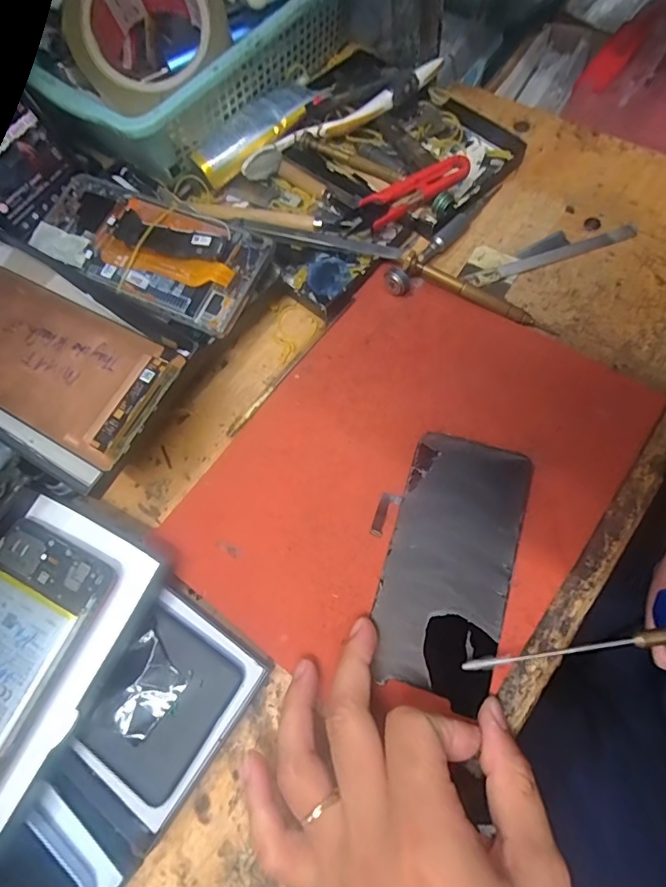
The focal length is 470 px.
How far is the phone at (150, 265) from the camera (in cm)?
31.1
